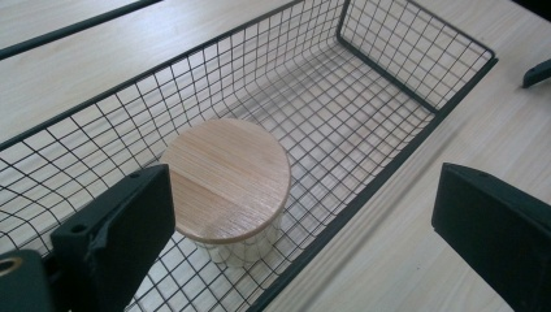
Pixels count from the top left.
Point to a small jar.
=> 226,189
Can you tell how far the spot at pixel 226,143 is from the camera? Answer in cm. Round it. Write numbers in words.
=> Fifteen centimetres
